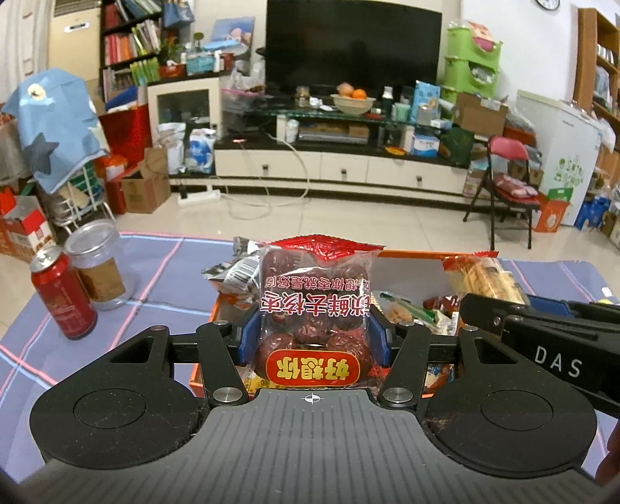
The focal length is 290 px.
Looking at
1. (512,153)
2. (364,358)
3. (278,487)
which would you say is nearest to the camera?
(278,487)

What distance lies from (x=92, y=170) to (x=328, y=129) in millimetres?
1223

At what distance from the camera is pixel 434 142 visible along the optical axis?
54.01 inches

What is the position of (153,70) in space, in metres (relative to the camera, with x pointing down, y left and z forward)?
(-1.138, 1.076, 1.446)

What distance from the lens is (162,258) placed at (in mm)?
430

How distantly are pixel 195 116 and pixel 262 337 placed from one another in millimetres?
1712

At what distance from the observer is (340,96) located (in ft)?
4.512

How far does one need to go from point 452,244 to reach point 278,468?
1.373 m

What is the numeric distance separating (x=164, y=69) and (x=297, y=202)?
1142mm

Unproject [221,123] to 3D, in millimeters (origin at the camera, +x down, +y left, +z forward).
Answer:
(-664, 528, 1459)

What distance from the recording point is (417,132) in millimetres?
1391

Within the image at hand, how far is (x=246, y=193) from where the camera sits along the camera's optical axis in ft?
5.059

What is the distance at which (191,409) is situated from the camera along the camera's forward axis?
0.175 feet

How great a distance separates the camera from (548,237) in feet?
4.577

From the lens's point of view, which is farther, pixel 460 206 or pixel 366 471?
pixel 460 206

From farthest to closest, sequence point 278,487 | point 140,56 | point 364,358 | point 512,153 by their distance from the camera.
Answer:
point 140,56, point 512,153, point 364,358, point 278,487

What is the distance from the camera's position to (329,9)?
1.241m

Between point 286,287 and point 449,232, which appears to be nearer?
point 286,287

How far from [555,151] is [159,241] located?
2.022 metres

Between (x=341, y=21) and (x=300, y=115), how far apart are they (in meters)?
0.642

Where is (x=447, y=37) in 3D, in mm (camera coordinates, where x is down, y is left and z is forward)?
(-1420, -910, 1483)

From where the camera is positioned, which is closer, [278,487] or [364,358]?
[278,487]

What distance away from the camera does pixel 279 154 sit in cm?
142.0
